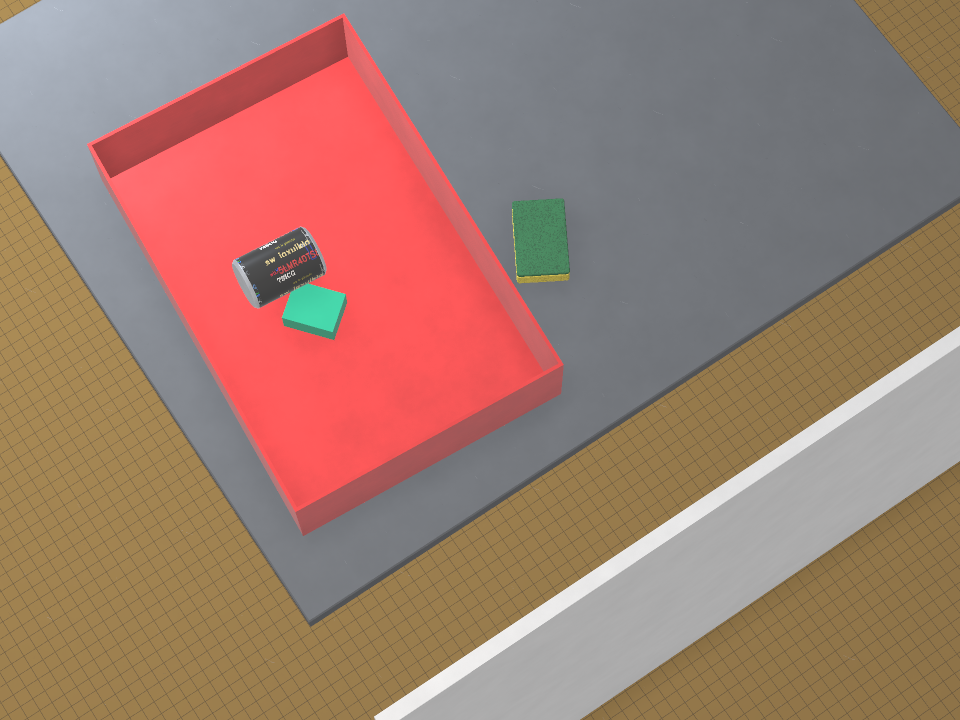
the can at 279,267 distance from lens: 2.88 m
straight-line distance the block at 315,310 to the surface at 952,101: 1.48 m
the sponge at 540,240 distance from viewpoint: 2.97 m
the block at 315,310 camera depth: 2.93 m
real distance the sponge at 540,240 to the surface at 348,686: 0.94 m
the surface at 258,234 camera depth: 3.01 m
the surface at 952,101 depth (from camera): 3.86 m
